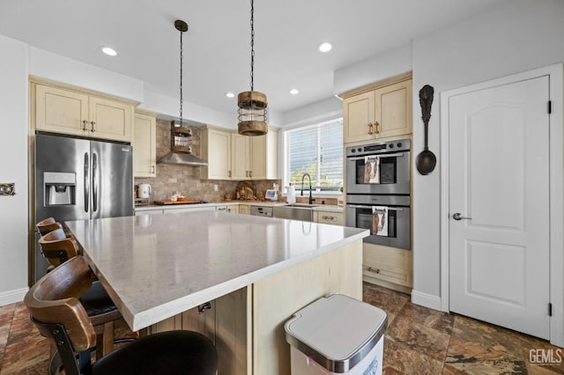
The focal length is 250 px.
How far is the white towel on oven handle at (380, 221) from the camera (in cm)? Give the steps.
Opposite edges: (380, 206), (380, 236)
Physical size ≈ 33.9 cm
Size in pixels = 236 - 206 = 30 px
Distance = focal length × physical size / size in pixels = 250 × 33.9 / 30 = 282.5 cm
